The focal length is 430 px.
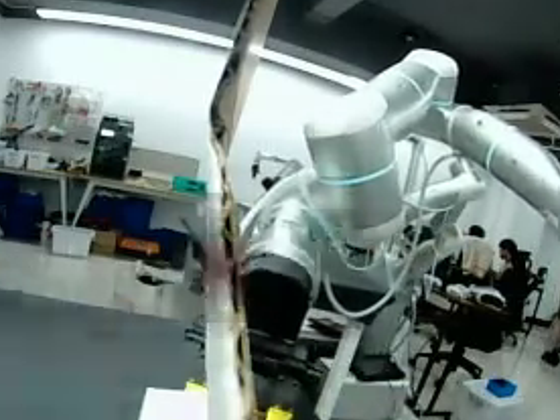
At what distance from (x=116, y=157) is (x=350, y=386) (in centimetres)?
339.9

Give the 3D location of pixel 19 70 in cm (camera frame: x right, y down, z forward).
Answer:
(-294.7, -181.8, 421.9)

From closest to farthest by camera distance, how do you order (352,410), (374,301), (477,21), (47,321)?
(47,321) < (374,301) < (352,410) < (477,21)

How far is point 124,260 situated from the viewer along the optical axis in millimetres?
3983

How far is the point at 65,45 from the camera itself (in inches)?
171.75

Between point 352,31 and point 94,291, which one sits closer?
point 94,291

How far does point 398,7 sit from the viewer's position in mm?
4076

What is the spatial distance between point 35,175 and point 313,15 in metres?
3.325

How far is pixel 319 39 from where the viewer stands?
475.2 cm

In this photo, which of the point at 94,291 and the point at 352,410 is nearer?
the point at 352,410

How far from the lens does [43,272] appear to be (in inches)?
119.61

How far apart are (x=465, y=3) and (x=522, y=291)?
2.640 m

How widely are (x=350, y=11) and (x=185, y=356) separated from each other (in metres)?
4.778

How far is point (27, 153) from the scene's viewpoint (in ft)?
12.785

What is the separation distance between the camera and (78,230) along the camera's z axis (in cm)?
369.6

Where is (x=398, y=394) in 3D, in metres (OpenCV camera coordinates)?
(0.588, 0.844, 1.848)

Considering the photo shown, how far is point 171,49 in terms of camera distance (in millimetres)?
4679

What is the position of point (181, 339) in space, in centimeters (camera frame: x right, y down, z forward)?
(-15.4, 20.3, 64.0)

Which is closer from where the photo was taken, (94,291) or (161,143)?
(94,291)

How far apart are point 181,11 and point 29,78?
75.27 inches

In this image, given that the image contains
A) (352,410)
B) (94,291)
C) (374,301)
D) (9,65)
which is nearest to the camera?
(374,301)

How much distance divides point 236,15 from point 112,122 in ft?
5.918

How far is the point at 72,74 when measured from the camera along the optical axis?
173.30 inches
